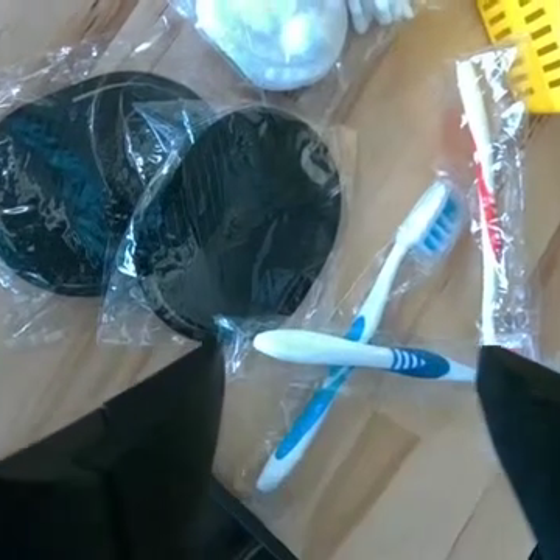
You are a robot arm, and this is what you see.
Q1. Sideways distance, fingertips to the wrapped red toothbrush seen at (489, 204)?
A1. right by 7.2 cm

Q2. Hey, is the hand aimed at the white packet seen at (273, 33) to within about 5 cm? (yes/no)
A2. no

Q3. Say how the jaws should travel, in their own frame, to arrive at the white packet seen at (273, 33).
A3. left by 2.3 cm; up by 8.0 cm; forward by 11.7 cm

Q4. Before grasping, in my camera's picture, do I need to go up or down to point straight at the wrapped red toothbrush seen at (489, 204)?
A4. up

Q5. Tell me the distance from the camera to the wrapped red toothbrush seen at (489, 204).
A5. 22.5 cm

